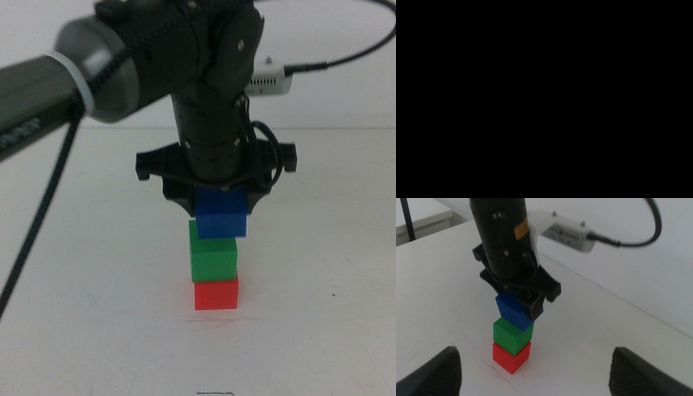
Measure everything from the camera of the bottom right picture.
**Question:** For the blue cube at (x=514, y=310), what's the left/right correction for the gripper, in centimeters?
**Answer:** 2.2 cm to the left.

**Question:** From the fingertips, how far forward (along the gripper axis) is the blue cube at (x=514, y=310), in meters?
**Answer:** Around 0.225 m forward.

